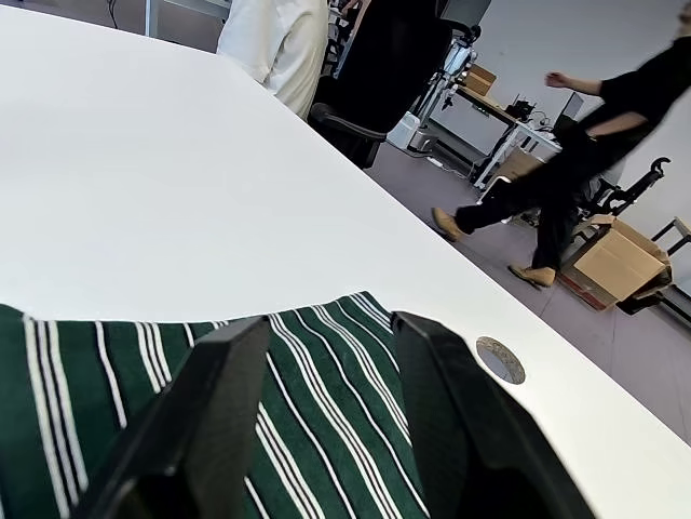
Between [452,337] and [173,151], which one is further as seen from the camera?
[173,151]

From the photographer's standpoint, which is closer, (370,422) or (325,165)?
(370,422)

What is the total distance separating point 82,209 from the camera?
23.0 cm

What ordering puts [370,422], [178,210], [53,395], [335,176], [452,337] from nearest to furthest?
[452,337], [53,395], [370,422], [178,210], [335,176]

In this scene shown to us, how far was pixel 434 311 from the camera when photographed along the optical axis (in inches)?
12.52

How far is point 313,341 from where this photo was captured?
0.724 feet

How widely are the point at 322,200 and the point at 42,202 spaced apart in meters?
0.241

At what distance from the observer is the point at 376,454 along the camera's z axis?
0.180 m

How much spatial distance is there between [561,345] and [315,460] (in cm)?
33.1

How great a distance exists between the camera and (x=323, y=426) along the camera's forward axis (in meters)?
0.179

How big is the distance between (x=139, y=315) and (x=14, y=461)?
0.086 meters

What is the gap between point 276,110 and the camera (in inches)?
21.13

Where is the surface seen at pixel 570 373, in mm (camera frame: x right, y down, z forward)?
(237, 91, 339)

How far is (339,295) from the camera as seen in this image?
0.275 metres

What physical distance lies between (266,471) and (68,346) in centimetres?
11.1

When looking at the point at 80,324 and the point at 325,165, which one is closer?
the point at 80,324

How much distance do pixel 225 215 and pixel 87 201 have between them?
9.6 cm

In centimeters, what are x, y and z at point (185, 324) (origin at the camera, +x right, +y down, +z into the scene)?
(-9.3, 2.3, 19.4)

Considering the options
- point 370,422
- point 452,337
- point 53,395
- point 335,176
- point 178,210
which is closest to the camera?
point 452,337

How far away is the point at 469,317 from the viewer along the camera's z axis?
1.106 ft

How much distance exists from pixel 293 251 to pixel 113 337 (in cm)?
15.4

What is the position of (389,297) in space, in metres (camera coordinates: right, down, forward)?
(0.043, 0.012, 0.300)

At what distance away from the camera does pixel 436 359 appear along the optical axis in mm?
70
